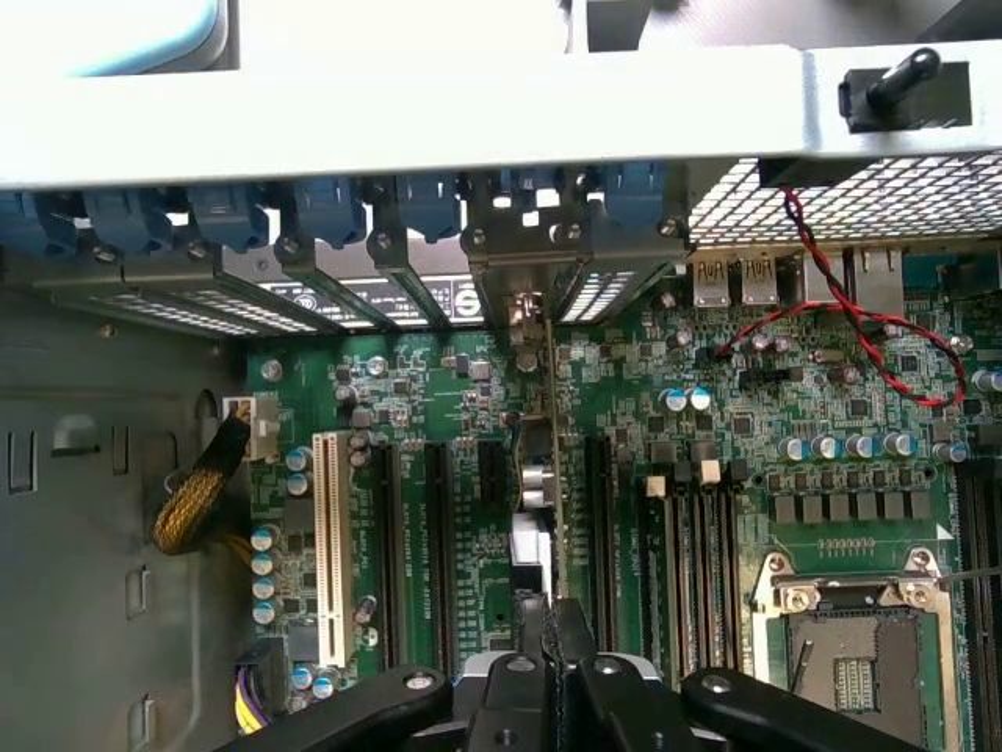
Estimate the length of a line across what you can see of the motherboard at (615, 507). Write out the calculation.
Physical size ≈ 28.1 cm
Endpoints: (252, 507), (982, 507)
Size in pixels = 982 - 252 = 730 px
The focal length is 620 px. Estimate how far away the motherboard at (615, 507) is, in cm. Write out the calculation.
Depth = focal length · physical size / size in pixels = 620 · 28.1 / 730 = 23.9 cm
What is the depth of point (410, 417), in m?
0.24
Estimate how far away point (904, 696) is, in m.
0.23
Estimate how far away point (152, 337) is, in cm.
19.3
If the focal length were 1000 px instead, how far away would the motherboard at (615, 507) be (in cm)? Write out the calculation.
Depth = focal length · physical size / size in pixels = 1000 · 28.1 / 730 = 38.5 cm
